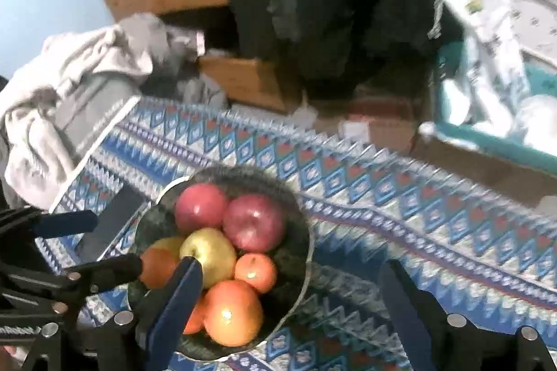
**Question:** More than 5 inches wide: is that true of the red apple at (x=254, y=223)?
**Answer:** No

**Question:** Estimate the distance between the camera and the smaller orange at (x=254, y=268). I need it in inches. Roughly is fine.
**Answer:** 11 inches

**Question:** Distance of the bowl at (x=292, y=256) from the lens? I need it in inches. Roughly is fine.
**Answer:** 12 inches

